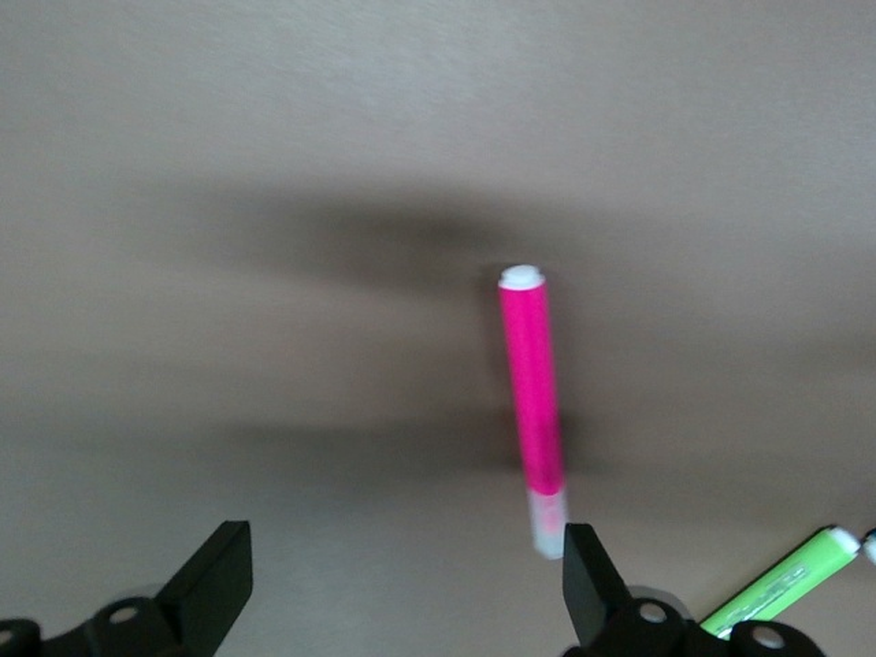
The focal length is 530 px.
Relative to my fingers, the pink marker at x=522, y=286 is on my right.
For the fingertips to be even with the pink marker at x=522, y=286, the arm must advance 0.032 m.
